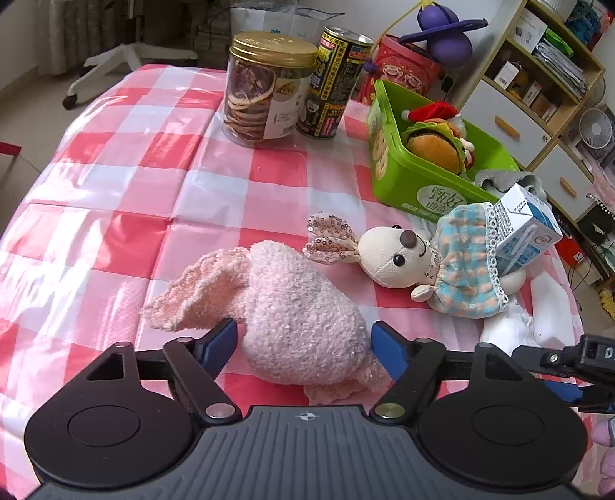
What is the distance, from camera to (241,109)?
0.799ft

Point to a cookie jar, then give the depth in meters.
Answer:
[266, 92], 0.226 meters

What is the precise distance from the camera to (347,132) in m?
0.338

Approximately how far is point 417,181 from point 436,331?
5.34 inches

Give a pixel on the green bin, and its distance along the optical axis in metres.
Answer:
(408, 181), 0.249 metres

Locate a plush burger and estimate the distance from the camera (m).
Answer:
(435, 144), 0.269 m

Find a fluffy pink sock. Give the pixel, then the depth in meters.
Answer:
(291,307), 0.136 meters

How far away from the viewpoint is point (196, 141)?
0.260m

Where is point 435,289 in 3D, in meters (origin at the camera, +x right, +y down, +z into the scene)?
(0.099, 0.023, 0.205)

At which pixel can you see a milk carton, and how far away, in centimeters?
[522, 230], 18.9 centimeters

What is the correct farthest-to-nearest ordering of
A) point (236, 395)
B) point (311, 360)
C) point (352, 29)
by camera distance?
point (352, 29) > point (236, 395) > point (311, 360)

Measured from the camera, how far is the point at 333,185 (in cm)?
27.3

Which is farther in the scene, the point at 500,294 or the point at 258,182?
the point at 258,182

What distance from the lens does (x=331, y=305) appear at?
0.475ft

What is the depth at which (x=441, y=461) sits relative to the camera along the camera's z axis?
0.134 feet

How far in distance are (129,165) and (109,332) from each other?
0.159m

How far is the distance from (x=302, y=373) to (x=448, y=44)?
3.528ft

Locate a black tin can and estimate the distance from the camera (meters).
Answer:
(334,84), 0.256 meters

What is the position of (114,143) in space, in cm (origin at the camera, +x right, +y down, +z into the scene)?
(-20.1, -12.2, 23.4)

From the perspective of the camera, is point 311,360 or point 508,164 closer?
point 311,360

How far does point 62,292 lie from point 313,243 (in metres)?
0.191

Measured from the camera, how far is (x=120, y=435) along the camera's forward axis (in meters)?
0.044

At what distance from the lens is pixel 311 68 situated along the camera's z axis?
0.226m
